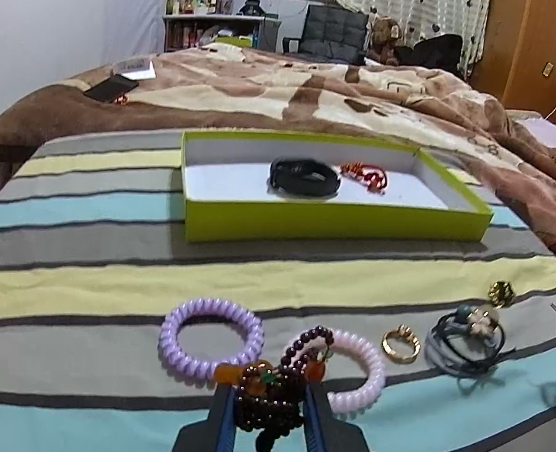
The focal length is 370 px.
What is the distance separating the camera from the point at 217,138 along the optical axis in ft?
1.20

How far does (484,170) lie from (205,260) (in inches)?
28.93

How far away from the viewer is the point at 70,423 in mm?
126

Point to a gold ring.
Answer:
[402,343]

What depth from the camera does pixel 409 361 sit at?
7.25 inches

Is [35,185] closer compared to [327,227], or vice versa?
[327,227]

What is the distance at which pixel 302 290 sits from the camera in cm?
22.1

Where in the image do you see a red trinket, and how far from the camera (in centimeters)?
(365, 173), 37.0 centimeters

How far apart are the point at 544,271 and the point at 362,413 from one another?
27.3 cm

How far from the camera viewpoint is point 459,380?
0.575ft

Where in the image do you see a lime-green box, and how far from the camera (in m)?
(333, 227), 0.270 m

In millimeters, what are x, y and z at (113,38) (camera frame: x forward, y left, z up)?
(1813, 937, 1166)

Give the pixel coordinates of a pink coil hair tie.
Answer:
(359, 376)

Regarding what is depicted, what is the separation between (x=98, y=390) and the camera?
0.14 meters

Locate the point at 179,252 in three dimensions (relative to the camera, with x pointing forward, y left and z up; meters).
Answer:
(0.241, 0.067, -0.016)

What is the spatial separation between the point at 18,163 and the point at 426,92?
138.1 cm

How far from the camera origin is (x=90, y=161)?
355mm

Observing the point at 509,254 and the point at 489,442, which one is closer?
the point at 489,442

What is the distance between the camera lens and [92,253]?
0.746ft

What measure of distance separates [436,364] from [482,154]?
841 millimetres

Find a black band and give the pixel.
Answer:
(304, 176)

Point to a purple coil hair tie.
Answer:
[211,337]

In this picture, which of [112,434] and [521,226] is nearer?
[112,434]
